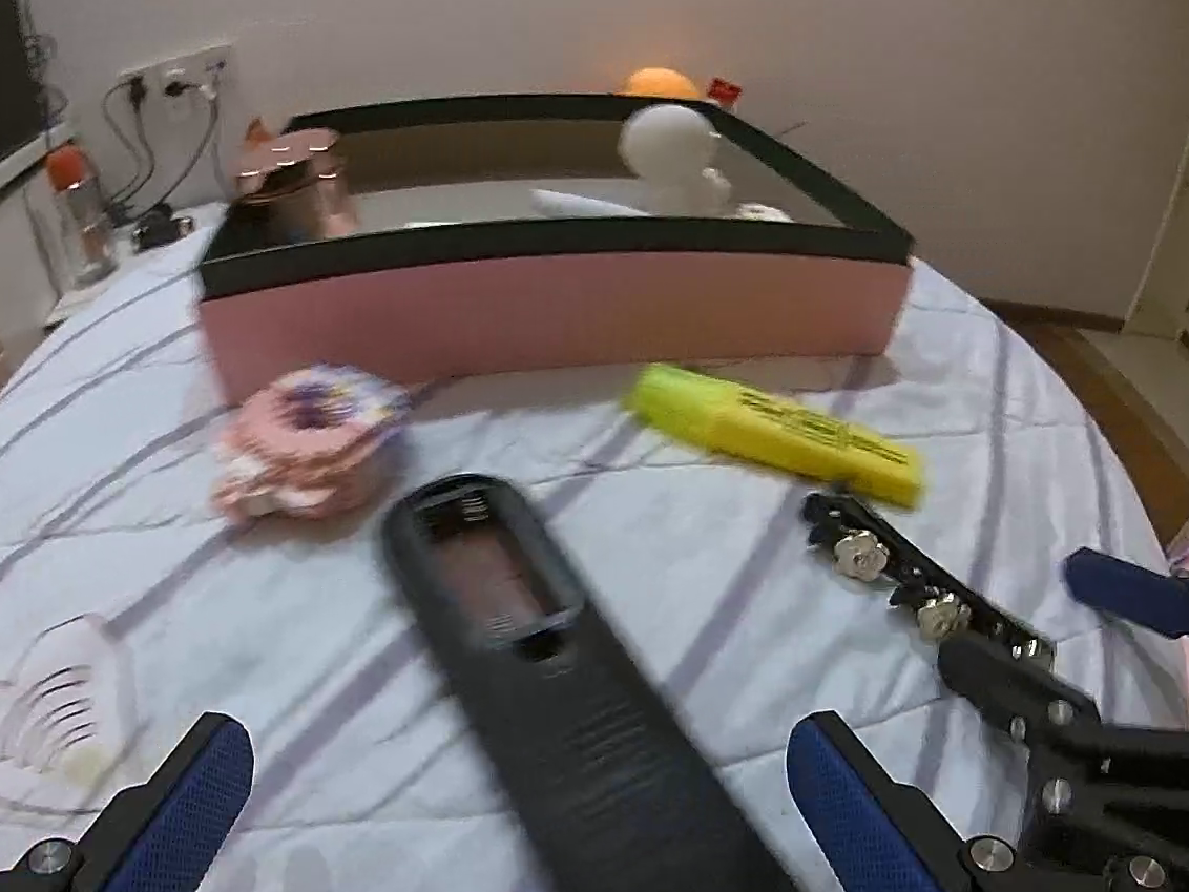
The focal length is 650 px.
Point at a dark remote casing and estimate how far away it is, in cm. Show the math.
Position in the image: (583, 755)
Edges: (506, 796), (662, 692)
Size in pixels = √((662 − 506)² + (796 − 692)²) = 187 px
Physical size ≈ 3.9 cm
Distance = focal length × physical size ÷ size in pixels = 650 × 3.9 ÷ 187 = 13.6 cm
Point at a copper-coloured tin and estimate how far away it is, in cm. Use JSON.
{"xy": [294, 183], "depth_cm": 22.2}
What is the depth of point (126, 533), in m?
0.179
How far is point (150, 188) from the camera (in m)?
1.058
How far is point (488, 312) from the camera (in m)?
0.216
